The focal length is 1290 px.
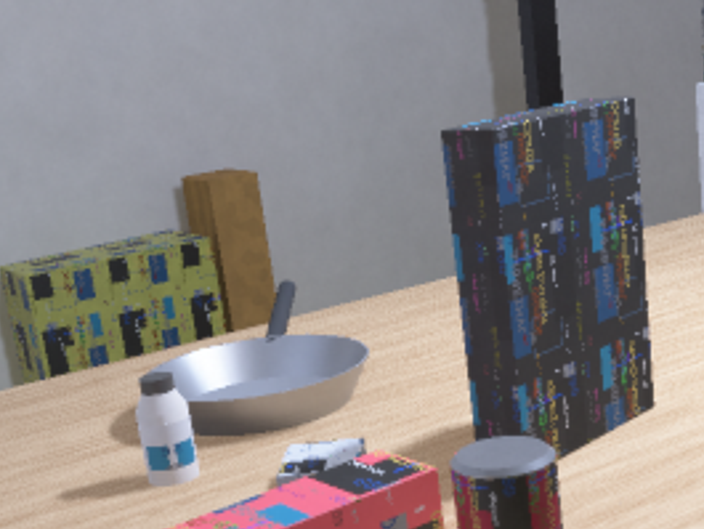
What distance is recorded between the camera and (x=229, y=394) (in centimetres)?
142.6

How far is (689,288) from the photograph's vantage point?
5.418 feet

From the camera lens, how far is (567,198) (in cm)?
108.6

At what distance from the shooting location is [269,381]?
1.458 meters

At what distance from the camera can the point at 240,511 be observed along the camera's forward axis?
2.926 ft

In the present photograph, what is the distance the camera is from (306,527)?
0.862 m

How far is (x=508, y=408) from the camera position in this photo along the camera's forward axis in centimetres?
106.4

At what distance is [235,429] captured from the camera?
1285 millimetres

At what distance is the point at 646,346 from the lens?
46.74 inches
